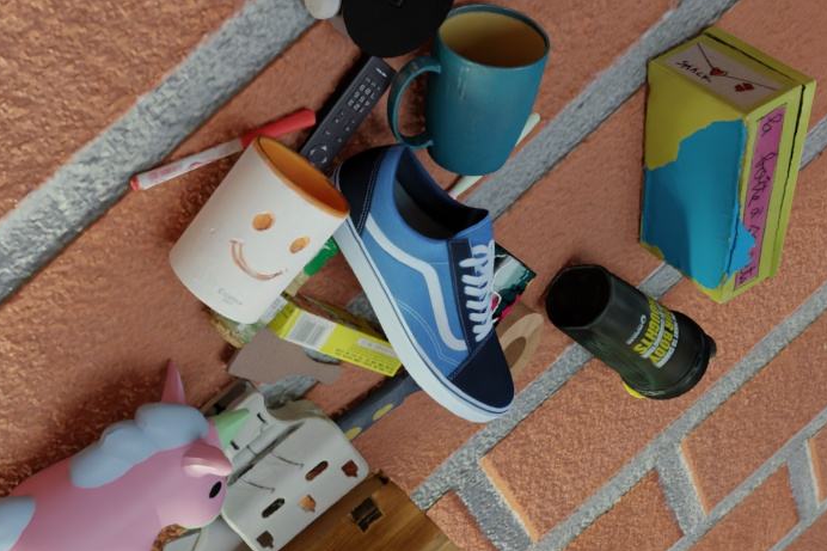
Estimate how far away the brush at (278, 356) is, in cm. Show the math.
Opposite edges: (247, 341), (331, 384)
True size across the view: about 7.9 cm
Size in the image = sqrt((331 - 247)^2 + (384 - 341)^2) = 94 px
Focal length: about 1100 px
Depth = focal length * true size / size in the image = 1100 * 7.9 / 94 = 92.4 cm
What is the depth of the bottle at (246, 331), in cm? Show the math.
Opposite edges: (215, 329), (338, 249)
True size across the view: about 11.2 cm
Size in the image = sqrt((338 - 215)^2 + (329 - 249)^2) = 147 px
Depth = focal length * true size / size in the image = 1100 * 11.2 / 147 = 83.8 cm
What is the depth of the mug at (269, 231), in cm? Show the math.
Opposite edges: (310, 163), (198, 301)
True size across the view: about 12.3 cm
Size in the image = sqrt((310 - 198)^2 + (301 - 163)^2) = 178 px
Depth = focal length * true size / size in the image = 1100 * 12.3 / 178 = 76.0 cm
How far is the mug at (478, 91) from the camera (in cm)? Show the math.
Opposite edges: (521, 13), (433, 161)
True size across the view: about 12.7 cm
Size in the image = sqrt((521 - 433)^2 + (161 - 13)^2) = 172 px
Depth = focal length * true size / size in the image = 1100 * 12.7 / 172 = 81.2 cm
